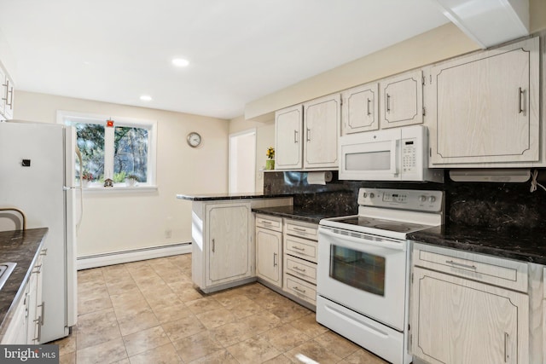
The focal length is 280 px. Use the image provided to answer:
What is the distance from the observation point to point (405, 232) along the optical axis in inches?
73.1

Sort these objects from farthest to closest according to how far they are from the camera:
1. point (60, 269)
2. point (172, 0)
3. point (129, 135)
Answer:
point (129, 135), point (60, 269), point (172, 0)

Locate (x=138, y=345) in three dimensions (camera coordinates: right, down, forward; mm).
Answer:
(-1012, 1234, 2090)

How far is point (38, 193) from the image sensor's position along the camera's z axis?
6.70ft

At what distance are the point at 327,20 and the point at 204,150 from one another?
3467 millimetres

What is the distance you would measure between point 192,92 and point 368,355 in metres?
3.40

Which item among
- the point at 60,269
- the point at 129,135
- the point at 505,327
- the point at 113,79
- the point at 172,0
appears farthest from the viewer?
the point at 129,135

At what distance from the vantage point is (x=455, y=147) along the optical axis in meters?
1.94

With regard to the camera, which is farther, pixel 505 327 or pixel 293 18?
pixel 293 18

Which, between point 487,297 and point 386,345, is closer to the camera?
point 487,297

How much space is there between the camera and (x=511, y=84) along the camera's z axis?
1.71m

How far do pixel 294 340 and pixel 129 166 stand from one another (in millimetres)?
3581

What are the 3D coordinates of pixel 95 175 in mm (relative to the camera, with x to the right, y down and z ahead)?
(-2604, -100, 4062)

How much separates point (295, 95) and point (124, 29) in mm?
1820

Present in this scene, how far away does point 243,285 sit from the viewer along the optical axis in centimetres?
326

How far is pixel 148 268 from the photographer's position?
12.7 feet

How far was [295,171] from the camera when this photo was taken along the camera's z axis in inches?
139

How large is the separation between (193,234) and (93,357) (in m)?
1.41

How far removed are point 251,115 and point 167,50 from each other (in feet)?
5.58

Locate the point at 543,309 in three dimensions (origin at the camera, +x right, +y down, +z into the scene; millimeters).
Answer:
(1300, 616, 1336)

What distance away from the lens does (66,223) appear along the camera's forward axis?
2.14 metres

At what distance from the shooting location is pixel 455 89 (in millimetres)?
1937

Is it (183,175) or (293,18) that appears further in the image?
(183,175)
